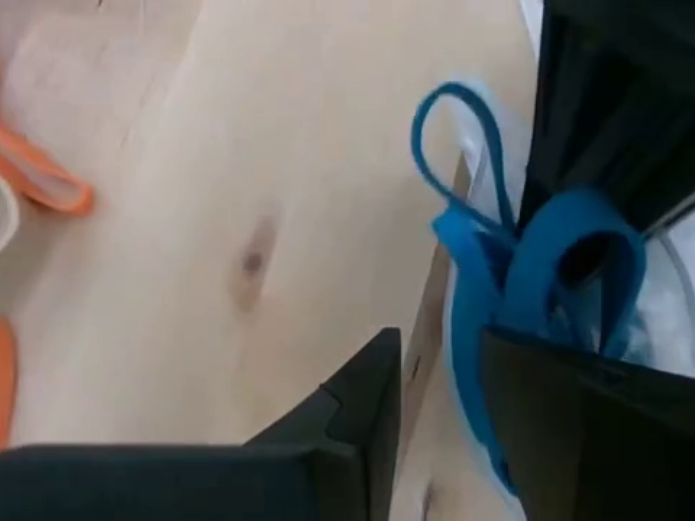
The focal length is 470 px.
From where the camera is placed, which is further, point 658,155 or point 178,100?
point 178,100

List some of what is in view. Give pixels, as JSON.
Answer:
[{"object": "blue bands", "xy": [539, 275]}]

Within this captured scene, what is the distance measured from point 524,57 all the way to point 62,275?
153 millimetres

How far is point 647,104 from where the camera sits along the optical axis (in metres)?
0.074

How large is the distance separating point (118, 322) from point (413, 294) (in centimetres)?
8.3

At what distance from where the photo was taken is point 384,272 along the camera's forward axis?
5.46 inches

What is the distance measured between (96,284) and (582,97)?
0.427ft

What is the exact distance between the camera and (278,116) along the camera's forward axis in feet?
0.469

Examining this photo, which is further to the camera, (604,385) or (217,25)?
(217,25)

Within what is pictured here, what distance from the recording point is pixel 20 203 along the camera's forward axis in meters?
0.136

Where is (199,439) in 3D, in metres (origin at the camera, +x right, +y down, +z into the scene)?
(-0.040, 0.049, 0.132)

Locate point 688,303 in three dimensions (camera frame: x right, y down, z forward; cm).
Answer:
(11.0, 1.4, 13.9)

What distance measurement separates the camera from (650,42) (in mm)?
60

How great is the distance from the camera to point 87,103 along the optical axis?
0.466 ft

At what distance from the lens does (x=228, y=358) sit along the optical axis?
13.5 cm

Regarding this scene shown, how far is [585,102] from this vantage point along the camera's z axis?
85mm

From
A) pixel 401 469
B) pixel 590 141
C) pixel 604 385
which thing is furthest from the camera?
pixel 401 469

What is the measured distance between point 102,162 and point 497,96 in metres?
0.120
